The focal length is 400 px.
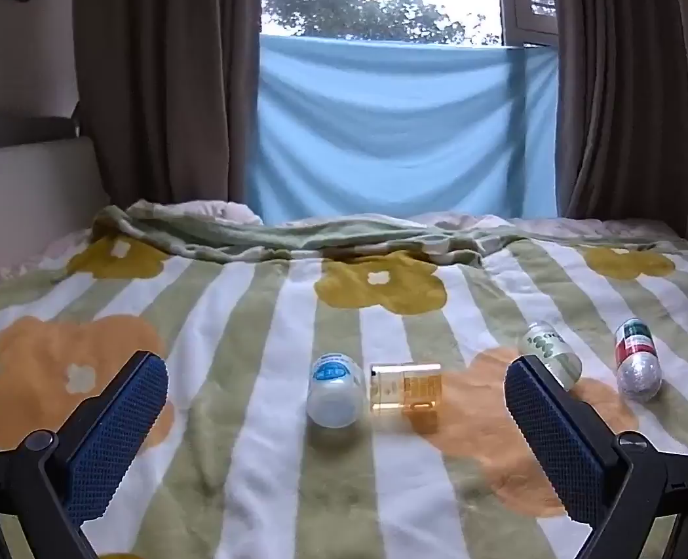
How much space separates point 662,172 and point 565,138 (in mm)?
446

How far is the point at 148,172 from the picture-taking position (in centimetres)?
110.7

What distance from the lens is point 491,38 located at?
1165 mm

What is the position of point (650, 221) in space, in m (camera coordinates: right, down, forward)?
(1.138, -0.195, 1.182)

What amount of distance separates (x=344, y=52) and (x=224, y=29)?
0.397m

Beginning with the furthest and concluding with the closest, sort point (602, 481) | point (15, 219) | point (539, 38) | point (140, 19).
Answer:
point (539, 38) → point (140, 19) → point (15, 219) → point (602, 481)

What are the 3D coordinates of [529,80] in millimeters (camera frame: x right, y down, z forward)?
(655, -683, 1191)

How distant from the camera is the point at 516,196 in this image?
132.8cm

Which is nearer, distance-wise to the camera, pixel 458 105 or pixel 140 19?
pixel 140 19

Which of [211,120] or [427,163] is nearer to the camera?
[211,120]

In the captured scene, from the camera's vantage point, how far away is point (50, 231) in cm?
86.1

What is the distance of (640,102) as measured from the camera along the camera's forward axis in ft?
3.444

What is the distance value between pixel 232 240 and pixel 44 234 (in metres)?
0.530

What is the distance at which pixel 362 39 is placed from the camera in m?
1.163

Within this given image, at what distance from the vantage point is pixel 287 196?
129.4 cm

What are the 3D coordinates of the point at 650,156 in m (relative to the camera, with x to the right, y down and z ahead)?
(1.117, -0.424, 1.111)

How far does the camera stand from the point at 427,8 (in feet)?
3.693

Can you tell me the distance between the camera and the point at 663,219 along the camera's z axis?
117.9 centimetres

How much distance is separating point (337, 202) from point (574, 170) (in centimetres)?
81.8

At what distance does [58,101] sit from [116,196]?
1.215 ft

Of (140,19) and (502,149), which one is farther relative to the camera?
(502,149)

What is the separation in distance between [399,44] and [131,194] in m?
0.983

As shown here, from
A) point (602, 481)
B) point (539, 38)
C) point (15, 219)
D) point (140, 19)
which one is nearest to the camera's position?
point (602, 481)
